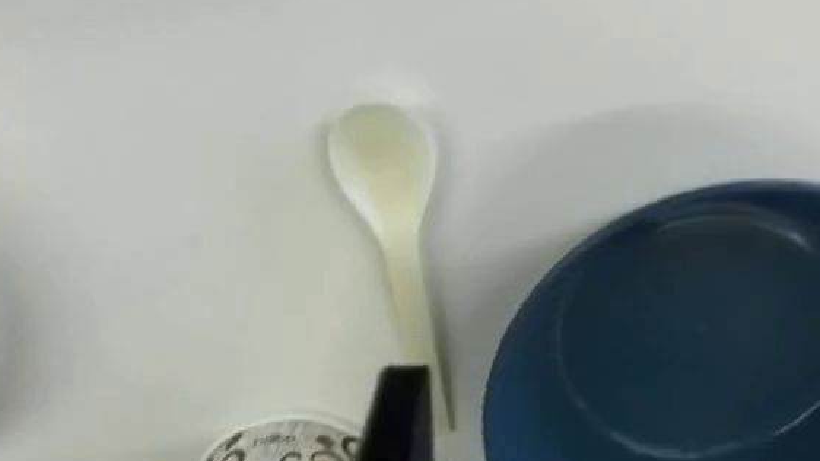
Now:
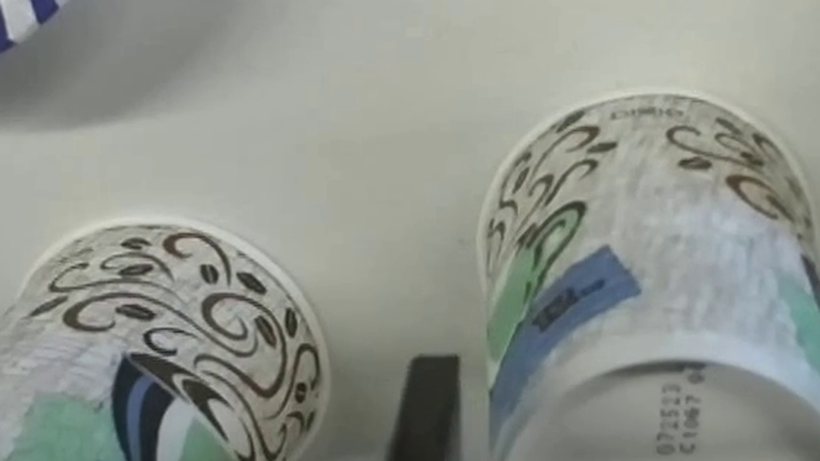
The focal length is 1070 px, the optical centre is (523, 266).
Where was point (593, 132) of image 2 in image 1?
[241, 456]
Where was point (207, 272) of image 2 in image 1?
out of view
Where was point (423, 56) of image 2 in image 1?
[138, 409]
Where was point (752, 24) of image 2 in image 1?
[332, 377]
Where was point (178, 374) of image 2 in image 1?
out of view
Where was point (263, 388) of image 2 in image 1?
out of view
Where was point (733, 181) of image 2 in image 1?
out of view
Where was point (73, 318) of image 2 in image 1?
out of view
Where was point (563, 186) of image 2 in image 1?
out of view
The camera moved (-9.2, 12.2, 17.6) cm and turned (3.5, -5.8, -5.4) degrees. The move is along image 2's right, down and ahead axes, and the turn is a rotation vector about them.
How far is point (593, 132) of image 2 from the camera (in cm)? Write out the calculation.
In image 1: (241, 456)
Lens distortion: small
Without the rotation = (241, 456) rotated by (-3.5, 5.8, 5.4) degrees = (332, 497)
Parallax in y = 497 - 132 = 365 px
Pixels from centre = 497 - 266 = 231 px
Depth = (focal length * move down - pixels from centre * move ahead) / parallax = (1070 * 12.2 - 231 * 17.6) / 365 = (13054 - 4065.6) / 365 = 8988.4 / 365 = 24.6 cm
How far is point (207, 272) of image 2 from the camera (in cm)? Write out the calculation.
In image 1: out of view, so can't triangulate
Estimated depth ~ 26.9 cm
